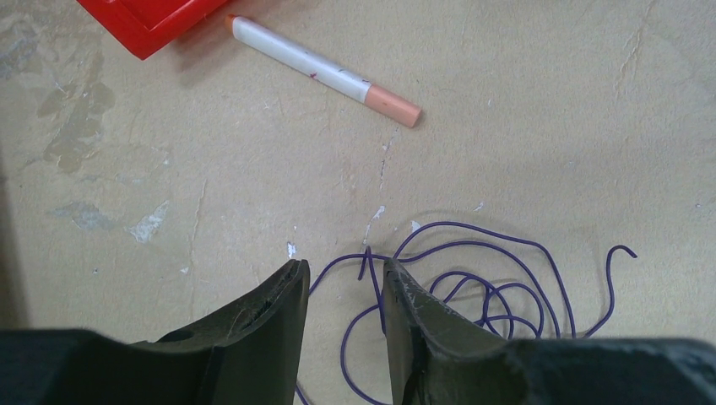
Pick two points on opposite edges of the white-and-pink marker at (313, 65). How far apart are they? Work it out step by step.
True span ≈ 12.2 cm
Endpoints: (225, 20), (417, 118)
Apparent span = √((417 - 225)² + (118 - 20)²) = 216 px
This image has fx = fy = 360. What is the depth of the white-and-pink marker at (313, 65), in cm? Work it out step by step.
Depth = focal length × true span / apparent span = 360 × 12.2 / 216 = 20.3 cm
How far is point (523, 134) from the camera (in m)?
0.202
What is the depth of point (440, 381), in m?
0.048
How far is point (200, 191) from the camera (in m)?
0.211
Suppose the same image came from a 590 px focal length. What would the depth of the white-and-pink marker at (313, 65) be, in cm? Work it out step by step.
Depth = focal length × true span / apparent span = 590 × 12.2 / 216 = 33.3 cm
